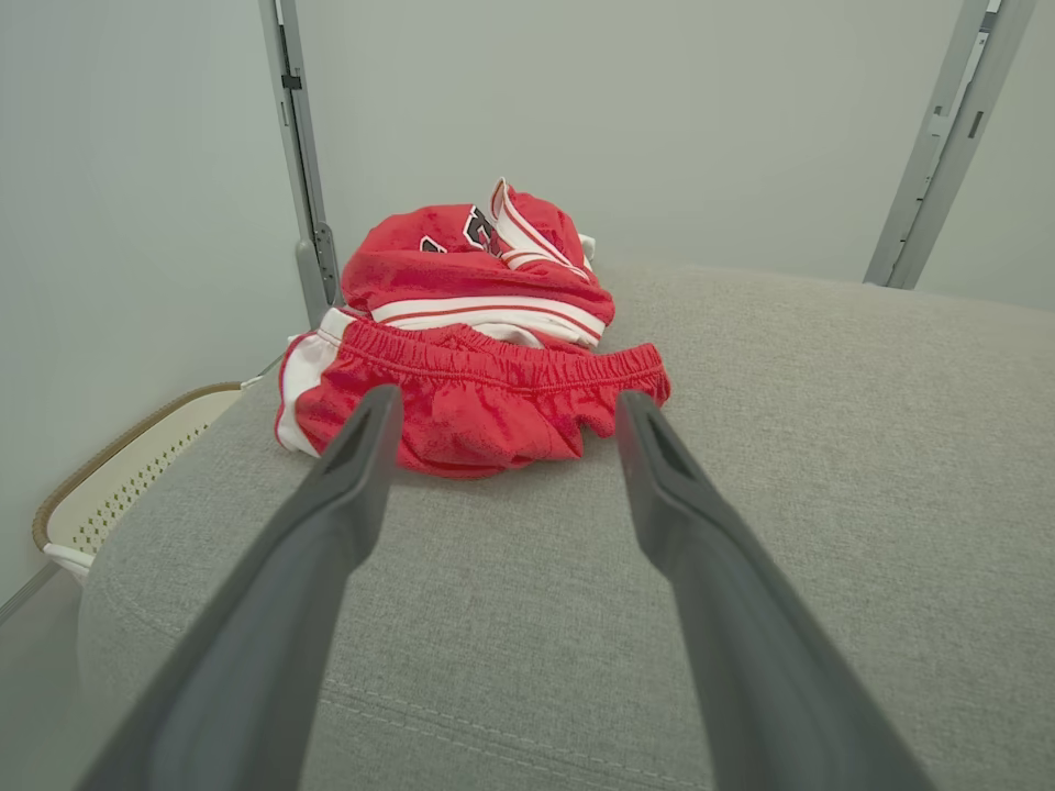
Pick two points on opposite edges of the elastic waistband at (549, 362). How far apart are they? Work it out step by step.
Physical size ~ 17.7 cm
Opposite edges: (340, 342), (664, 374)
Apparent size = sqrt((664 - 340)**2 + (374 - 342)**2) = 326 px
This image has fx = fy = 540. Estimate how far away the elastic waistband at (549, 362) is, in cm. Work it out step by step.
Depth = focal length * physical size / apparent size = 540 * 17.7 / 326 = 29.3 cm
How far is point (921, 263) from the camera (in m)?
0.805
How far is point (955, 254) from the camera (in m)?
0.784
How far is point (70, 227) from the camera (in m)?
0.538
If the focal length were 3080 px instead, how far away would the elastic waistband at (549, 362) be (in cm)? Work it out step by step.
Depth = focal length * physical size / apparent size = 3080 * 17.7 / 326 = 167.2 cm
